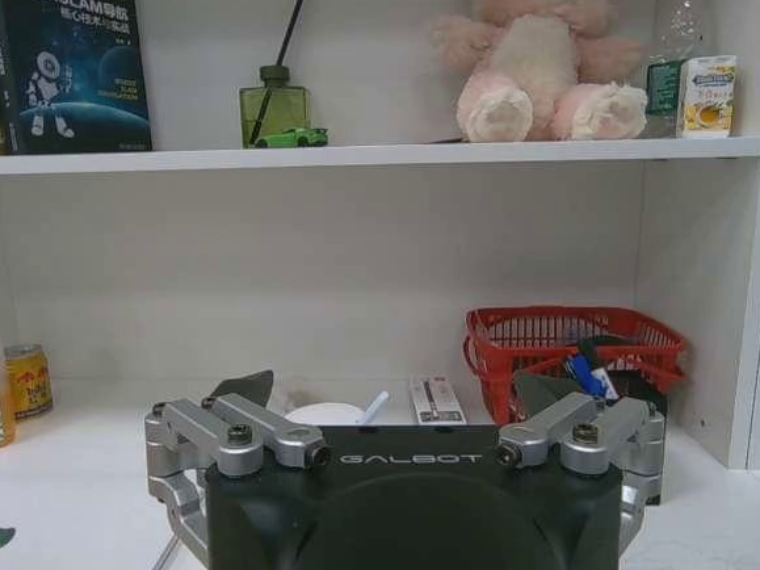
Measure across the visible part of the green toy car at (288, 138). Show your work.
Physical span: about 7.2 cm
Opposite edges: (259, 138), (327, 138)
Apparent span = 327 - 259 = 68 px
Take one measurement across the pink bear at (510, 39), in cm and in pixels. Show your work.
Physical span: about 22.2 cm
Opposite edges: (435, 41), (622, 38)
Apparent span = sqrt((622 - 435)^2 + (41 - 38)^2) = 187 px
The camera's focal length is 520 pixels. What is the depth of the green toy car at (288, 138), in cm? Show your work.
Depth = focal length * physical span / apparent span = 520 * 7.2 / 68 = 55.1 cm
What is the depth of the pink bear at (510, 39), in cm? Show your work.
Depth = focal length * physical span / apparent span = 520 * 22.2 / 187 = 61.7 cm
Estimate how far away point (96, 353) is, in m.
0.822
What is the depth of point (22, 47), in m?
0.574
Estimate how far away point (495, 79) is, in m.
0.548
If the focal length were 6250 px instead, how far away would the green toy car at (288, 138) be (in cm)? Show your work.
Depth = focal length * physical span / apparent span = 6250 * 7.2 / 68 = 661.8 cm
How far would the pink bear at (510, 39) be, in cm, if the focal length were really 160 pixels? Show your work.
Depth = focal length * physical span / apparent span = 160 * 22.2 / 187 = 19.0 cm
